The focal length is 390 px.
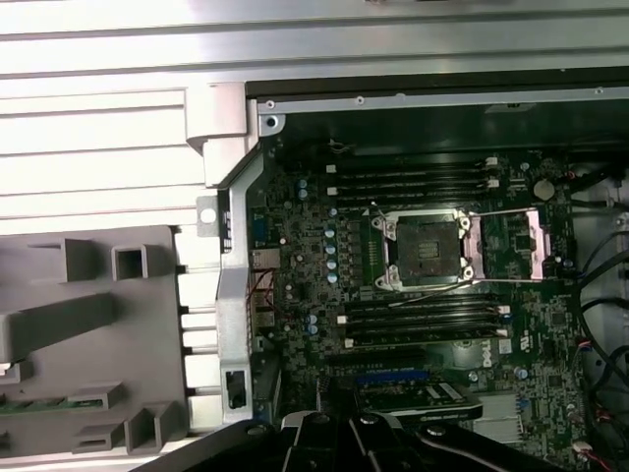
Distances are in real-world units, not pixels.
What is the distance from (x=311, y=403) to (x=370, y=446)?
27.6 centimetres

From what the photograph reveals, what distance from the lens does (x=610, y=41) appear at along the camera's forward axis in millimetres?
384

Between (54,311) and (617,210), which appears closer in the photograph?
(54,311)

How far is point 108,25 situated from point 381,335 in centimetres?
40.4

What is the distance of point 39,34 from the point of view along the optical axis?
1.258 ft

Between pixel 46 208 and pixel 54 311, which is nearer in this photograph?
pixel 54 311

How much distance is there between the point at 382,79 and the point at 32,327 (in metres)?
0.274

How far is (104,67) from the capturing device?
0.383 metres

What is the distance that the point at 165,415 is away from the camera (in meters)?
0.346

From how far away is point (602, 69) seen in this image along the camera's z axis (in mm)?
220

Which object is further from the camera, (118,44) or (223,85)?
(118,44)

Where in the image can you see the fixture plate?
[87,344]

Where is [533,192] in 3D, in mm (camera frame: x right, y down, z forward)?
(208, -46, 365)

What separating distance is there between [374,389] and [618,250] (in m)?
0.281

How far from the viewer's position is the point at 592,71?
0.219 meters

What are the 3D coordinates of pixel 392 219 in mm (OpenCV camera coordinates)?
(74, -20, 363)

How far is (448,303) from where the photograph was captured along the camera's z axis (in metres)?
0.362

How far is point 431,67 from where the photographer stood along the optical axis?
1.264ft

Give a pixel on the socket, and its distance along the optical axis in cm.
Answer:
[425, 250], 36.3 cm
